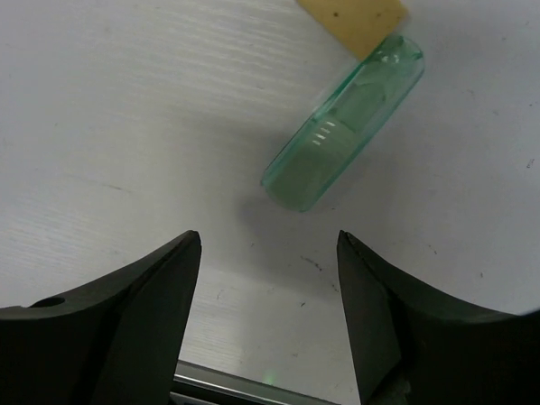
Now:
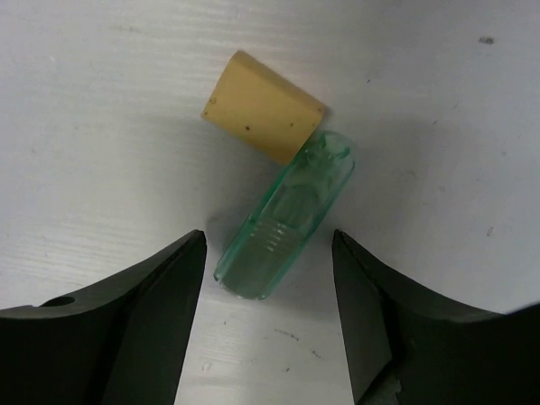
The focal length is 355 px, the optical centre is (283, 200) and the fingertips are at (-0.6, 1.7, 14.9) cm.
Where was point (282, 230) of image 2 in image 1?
[342, 132]
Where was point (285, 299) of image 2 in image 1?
[320, 221]
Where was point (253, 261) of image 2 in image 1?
[306, 164]
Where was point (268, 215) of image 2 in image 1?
[331, 114]
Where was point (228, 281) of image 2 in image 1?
[275, 187]
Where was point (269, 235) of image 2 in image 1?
[328, 136]
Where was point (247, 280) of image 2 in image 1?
[294, 186]
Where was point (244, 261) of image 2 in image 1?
[297, 164]
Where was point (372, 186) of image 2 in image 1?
[431, 101]
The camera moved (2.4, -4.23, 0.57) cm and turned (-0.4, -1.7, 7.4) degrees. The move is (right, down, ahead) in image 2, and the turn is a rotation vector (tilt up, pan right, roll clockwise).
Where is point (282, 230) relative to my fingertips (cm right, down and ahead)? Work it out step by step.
Match in image 1: (342, 132)
Lens distortion: small
Without the rotation = (342, 132) rotated by (0.4, 1.7, -7.4) degrees = (343, 121)
Parallax in y = 121 - 230 = -109 px
Pixels from centre = 121 - 200 = -79 px
Depth = (focal length * move down - pixels from centre * move ahead) / parallax = (355 * (-4.23) - (-79) * 0.57) / (-109) = (-1501.65 - (-45.03)) / (-109) = -1456.62 / (-109) = 13.4 cm
Right of the camera = (x - centre x) * depth / focal length = (282 - 283) * 13.4 / 355 = 0.0 cm
Down from the camera = (y - centre y) * depth / focal length = (230 - 200) * 13.4 / 355 = 1.1 cm
Offset = (right, down, depth) - fingertips = (0.0, 1.1, 13.4) - (-0.6, 1.7, 14.9) = (0.6, -0.6, -1.5) cm
Between the fingers? maybe
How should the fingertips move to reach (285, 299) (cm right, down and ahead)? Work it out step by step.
Match in image 1: (320, 221)
Lens distortion: small
Without the rotation = (320, 221) rotated by (0.4, 1.7, -7.4) degrees = (333, 213)
Parallax in y = 213 - 299 = -86 px
Pixels from centre = 213 - 200 = 13 px
Depth = (focal length * move down - pixels from centre * move ahead) / parallax = (355 * (-4.23) - 13 * 0.57) / (-86) = (-1501.65 - 7.41) / (-86) = -1509.06 / (-86) = 17.5 cm
Right of the camera = (x - centre x) * depth / focal length = (285 - 283) * 17.5 / 355 = 0.1 cm
Down from the camera = (y - centre y) * depth / focal length = (299 - 200) * 17.5 / 355 = 4.9 cm
Offset = (right, down, depth) - fingertips = (0.1, 4.9, 17.5) - (-0.6, 1.7, 14.9) = (0.7, 3.2, 2.6) cm
Between the fingers? no
